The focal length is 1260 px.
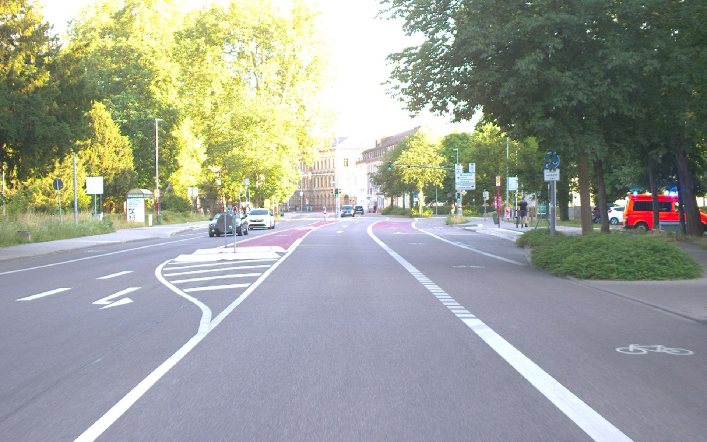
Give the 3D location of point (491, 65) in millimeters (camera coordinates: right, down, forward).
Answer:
(3474, -3720, 31314)

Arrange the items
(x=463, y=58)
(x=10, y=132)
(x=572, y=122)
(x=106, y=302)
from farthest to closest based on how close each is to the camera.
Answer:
1. (x=10, y=132)
2. (x=463, y=58)
3. (x=572, y=122)
4. (x=106, y=302)

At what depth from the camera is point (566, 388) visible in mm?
10545

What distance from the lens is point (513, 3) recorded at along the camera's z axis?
30039mm

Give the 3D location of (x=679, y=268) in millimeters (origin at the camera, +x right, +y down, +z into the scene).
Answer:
(6460, 1020, 24850)

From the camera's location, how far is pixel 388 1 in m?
32.7

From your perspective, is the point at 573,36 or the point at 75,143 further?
the point at 75,143

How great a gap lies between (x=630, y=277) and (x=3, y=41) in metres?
27.4

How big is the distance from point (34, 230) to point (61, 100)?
1279 cm

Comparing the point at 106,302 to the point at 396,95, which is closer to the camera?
the point at 106,302

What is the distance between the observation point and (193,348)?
13.2m

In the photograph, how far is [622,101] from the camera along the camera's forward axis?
93.5ft

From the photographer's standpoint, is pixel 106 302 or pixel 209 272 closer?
pixel 106 302

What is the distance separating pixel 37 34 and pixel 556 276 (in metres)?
25.7

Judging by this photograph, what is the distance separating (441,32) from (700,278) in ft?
29.9

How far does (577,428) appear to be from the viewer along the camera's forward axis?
28.3ft

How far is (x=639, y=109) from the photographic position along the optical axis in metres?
29.3

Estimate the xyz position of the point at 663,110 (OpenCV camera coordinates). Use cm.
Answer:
(789, -267, 3188)

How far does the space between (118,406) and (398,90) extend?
2217cm

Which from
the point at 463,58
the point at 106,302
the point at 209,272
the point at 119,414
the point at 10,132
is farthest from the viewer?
the point at 10,132

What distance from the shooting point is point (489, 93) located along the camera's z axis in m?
29.4

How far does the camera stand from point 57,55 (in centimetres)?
4551

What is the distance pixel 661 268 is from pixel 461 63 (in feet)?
33.9
